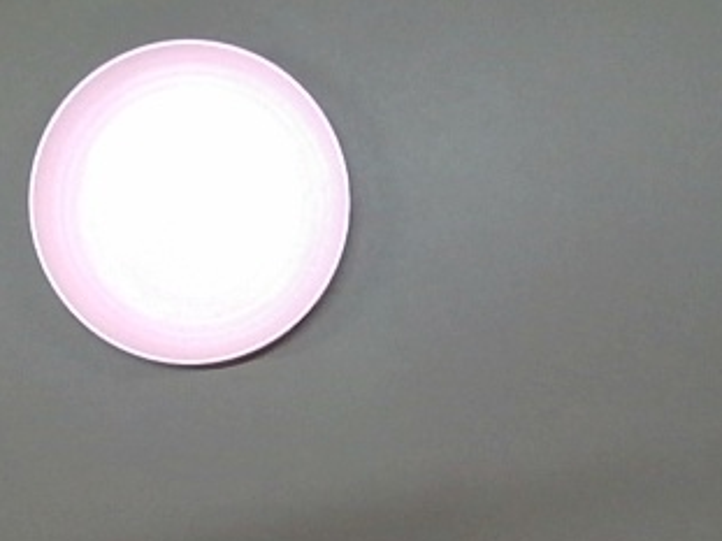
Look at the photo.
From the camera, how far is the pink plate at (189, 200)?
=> 56.5 cm
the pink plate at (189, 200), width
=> 19.7 cm
